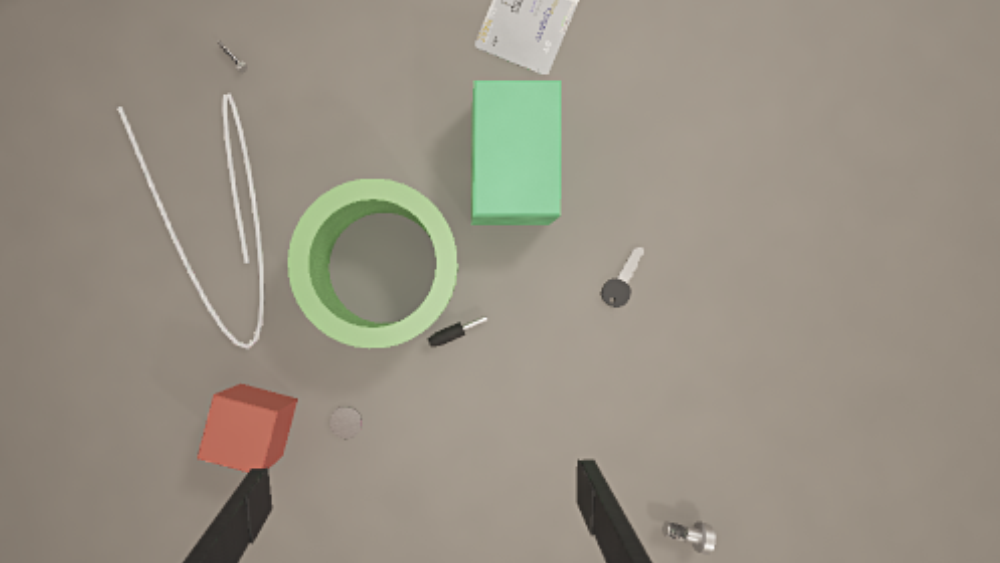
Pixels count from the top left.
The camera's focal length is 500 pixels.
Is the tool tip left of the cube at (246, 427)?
Nope.

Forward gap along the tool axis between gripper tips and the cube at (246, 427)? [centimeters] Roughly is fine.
14 cm.

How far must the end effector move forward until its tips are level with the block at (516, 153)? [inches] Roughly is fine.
7 in.

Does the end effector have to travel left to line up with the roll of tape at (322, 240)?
Yep.

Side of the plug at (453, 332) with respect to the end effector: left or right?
Right.

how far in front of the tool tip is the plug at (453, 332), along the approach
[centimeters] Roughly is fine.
18 cm.

